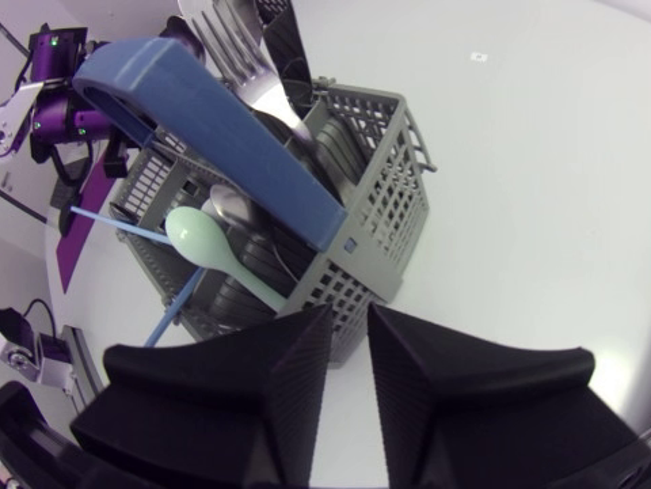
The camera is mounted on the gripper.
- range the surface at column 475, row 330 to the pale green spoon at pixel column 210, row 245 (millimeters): 172
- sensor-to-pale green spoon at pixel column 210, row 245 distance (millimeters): 145
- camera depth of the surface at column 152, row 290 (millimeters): 345
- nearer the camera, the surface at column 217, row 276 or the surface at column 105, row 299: surface at column 217, row 276
